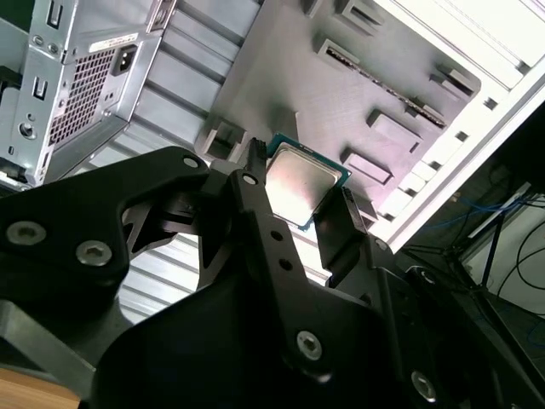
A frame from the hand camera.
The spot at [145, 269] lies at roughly 46 cm from the camera.
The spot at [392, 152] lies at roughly 36 cm from the camera.
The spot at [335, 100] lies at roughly 33 cm from the camera.
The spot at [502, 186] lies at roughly 131 cm from the camera.
